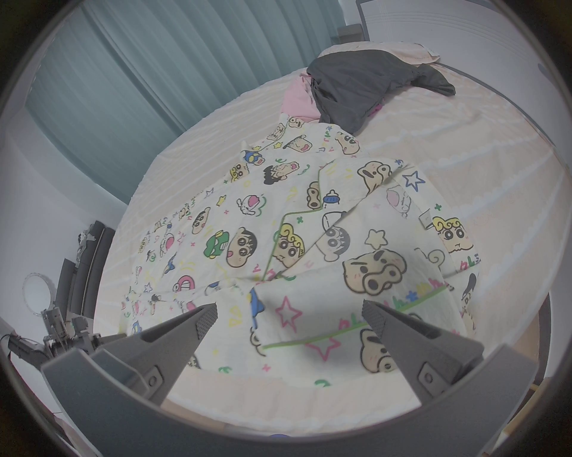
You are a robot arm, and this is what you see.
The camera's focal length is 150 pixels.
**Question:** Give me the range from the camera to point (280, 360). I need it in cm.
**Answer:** About 10.1 cm.

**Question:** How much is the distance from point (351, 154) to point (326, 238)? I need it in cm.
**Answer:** About 12.0 cm.

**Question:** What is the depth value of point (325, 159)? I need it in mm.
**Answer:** About 211 mm.

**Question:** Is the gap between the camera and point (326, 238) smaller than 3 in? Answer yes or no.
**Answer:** No.

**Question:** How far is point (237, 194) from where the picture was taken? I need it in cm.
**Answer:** About 24.9 cm.

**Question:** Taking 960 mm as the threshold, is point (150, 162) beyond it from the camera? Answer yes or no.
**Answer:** Yes.

